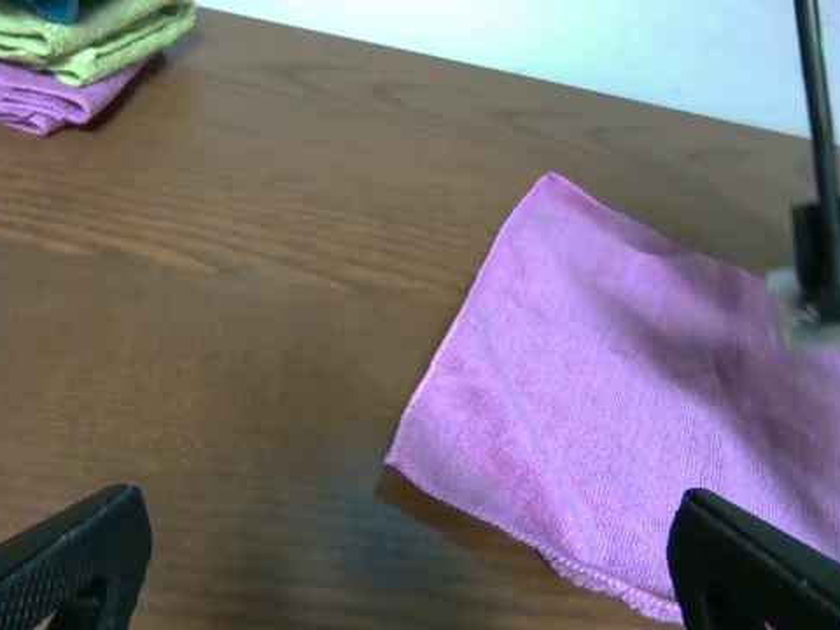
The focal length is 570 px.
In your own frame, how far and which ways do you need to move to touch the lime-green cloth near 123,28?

0.194 m left, 0.079 m up and 0.362 m forward.

